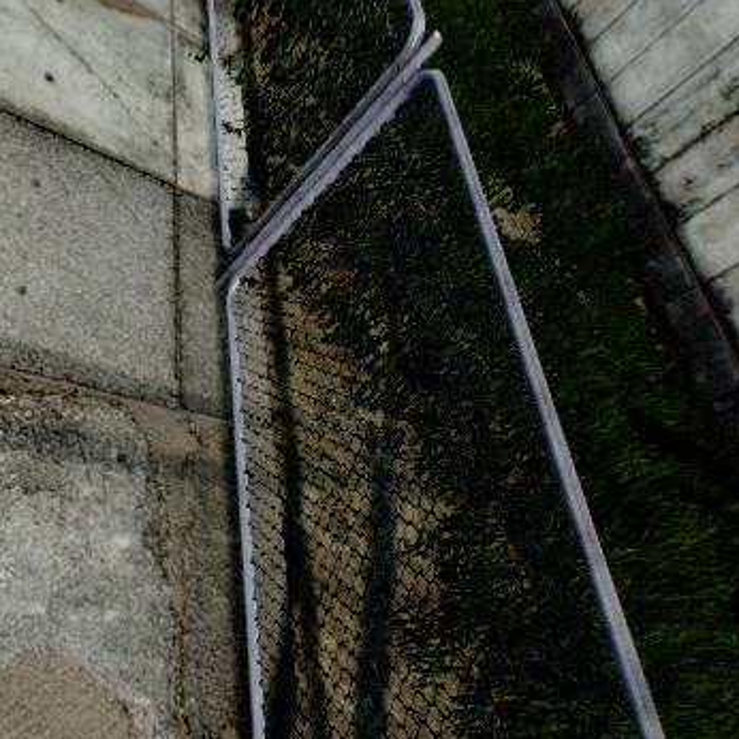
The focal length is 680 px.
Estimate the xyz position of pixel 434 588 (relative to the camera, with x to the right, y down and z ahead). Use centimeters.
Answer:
(46, 166, 513)

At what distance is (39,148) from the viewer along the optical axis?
4.43 m

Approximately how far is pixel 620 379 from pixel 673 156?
18.2 feet

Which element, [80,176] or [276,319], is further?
[276,319]

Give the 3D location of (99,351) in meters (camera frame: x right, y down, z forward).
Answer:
(-1.62, -0.10, 3.94)

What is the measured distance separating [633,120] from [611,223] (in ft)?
9.53

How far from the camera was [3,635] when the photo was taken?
2828 millimetres

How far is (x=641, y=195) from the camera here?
12.7 metres

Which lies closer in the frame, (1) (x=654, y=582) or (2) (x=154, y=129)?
(2) (x=154, y=129)

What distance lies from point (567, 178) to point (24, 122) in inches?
363

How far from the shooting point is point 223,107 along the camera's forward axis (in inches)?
224

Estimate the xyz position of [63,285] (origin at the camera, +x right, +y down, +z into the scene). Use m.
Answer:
(-1.87, -0.50, 4.00)

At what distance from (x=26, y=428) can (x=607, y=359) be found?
7278 mm

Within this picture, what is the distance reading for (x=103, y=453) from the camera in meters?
3.62

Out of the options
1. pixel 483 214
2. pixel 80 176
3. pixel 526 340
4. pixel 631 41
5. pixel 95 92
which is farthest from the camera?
pixel 631 41

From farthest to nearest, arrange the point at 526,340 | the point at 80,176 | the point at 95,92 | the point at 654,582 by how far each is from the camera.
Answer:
the point at 654,582
the point at 95,92
the point at 80,176
the point at 526,340

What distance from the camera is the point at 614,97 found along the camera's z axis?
13759 millimetres

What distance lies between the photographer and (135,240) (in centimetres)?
460

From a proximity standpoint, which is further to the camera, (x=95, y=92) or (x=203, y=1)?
(x=203, y=1)

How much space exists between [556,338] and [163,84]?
199 inches

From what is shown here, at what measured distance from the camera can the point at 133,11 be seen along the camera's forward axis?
5.97 m

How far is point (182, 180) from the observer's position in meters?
5.26

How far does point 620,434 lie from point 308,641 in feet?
16.3
